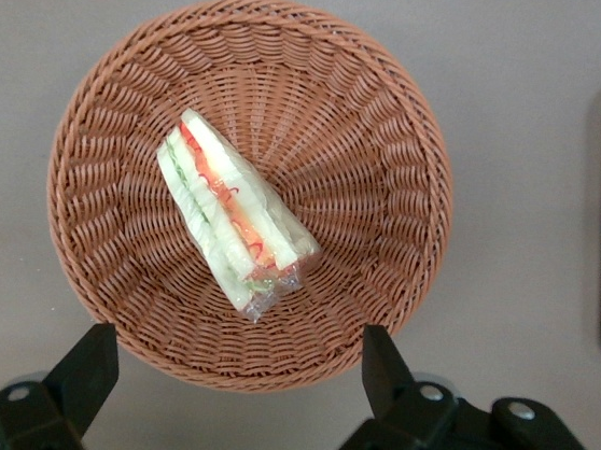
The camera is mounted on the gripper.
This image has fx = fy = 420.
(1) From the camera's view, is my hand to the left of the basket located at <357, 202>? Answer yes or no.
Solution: yes
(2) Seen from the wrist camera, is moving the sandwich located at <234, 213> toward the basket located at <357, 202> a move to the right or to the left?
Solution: right
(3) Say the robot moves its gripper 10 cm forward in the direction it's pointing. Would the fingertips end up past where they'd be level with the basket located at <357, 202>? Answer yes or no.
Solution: no
